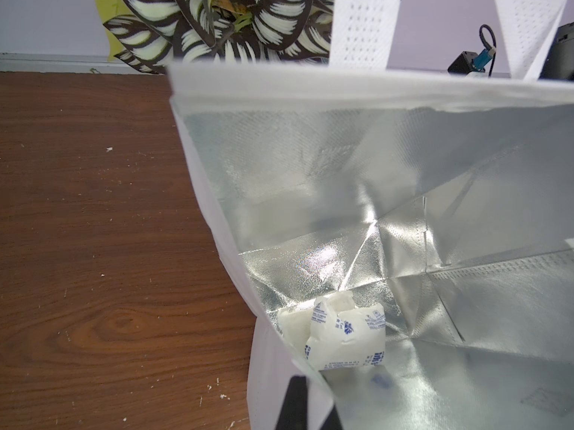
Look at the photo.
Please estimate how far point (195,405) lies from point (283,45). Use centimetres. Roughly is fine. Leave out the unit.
34
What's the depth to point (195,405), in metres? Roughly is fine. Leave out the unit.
0.28
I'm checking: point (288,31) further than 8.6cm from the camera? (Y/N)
Y
